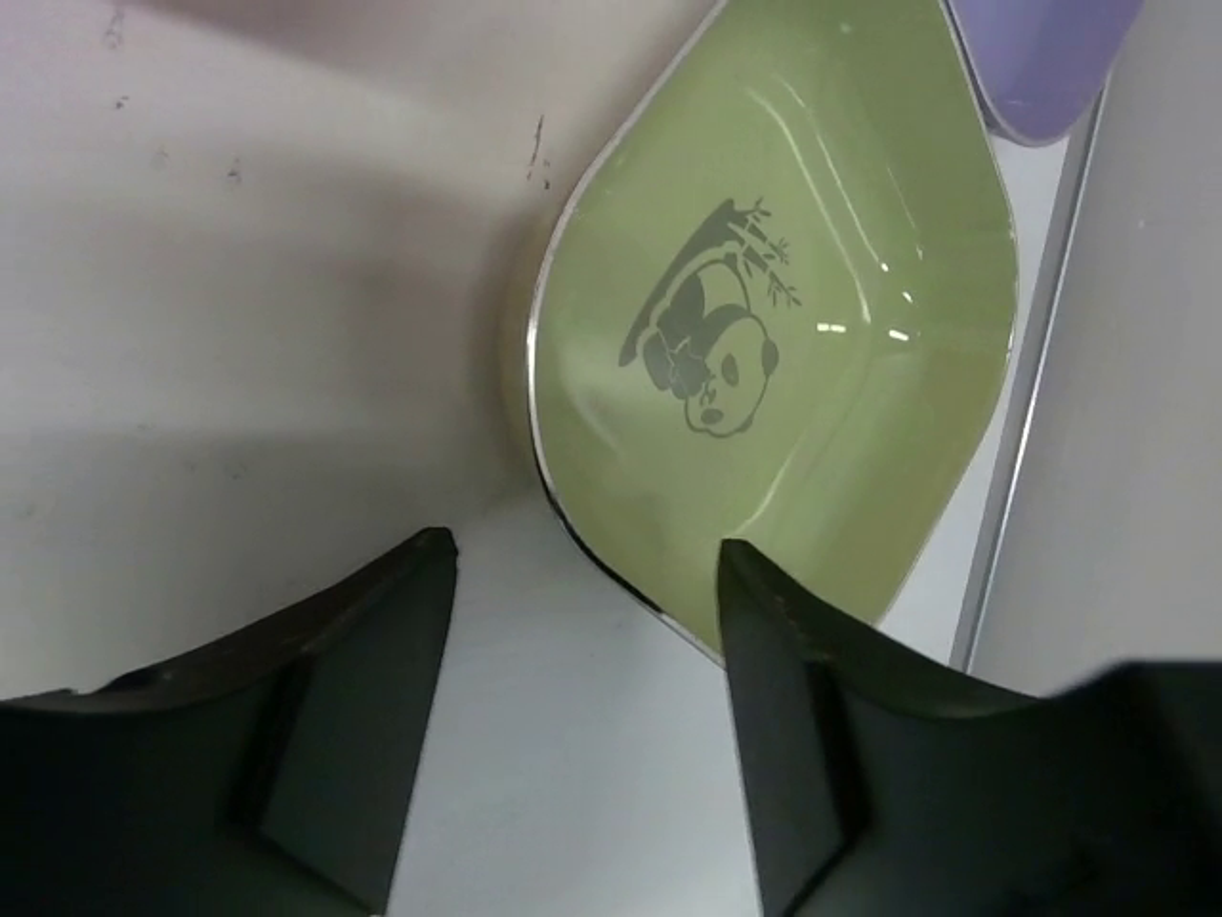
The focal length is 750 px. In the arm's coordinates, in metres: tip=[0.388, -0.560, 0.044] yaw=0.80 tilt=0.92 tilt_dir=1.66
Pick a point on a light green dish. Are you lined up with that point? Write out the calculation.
Light green dish: at (770, 323)
Spot straight below the gripper: (533, 529)
Offset right in the picture: about 0.073 m
Offset up in the picture: about 0.041 m
Picture right, in the arm's axes = (cos(yaw), sin(yaw)) = (cos(0.80), sin(0.80)) = (0.697, 0.717)
Picture up, in the arm's axes = (-sin(yaw), cos(yaw)) = (-0.717, 0.697)
Move = offset right * picture right + offset up * picture up = 0.073 * (0.697, 0.717) + 0.041 * (-0.717, 0.697) = (0.021, 0.081) m
Goal = tip + move = (0.388, -0.560) + (0.021, 0.081) = (0.409, -0.479) m
Length of the move = sqrt(0.021^2 + 0.081^2) = 0.084 m
Lined up (within 0.02 m)? 0.084 >= 0.02, so no
